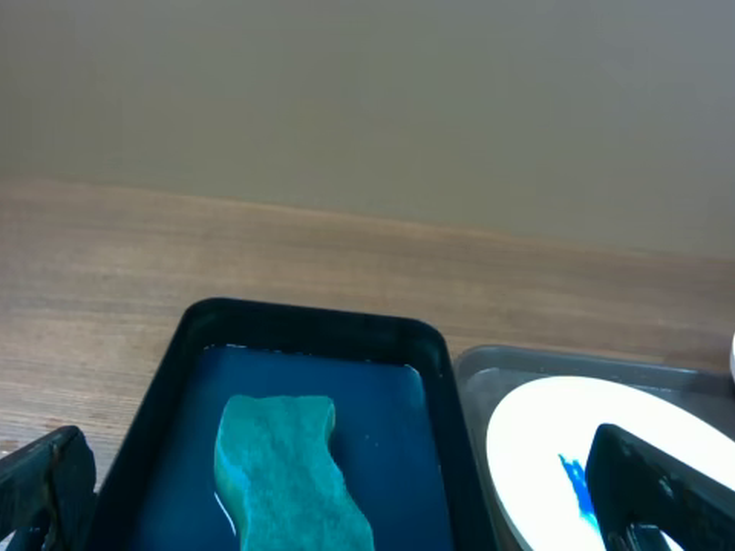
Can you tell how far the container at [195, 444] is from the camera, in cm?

Roughly 29 centimeters.

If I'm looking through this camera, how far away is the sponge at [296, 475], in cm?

The camera is 25 centimeters from the sponge at [296, 475].

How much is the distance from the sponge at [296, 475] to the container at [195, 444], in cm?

Somewhere around 8 centimeters.

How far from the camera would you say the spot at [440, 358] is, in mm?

Somewhere near 352 millimeters.

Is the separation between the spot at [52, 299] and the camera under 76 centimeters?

Yes

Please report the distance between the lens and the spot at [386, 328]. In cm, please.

Depth: 37 centimeters.

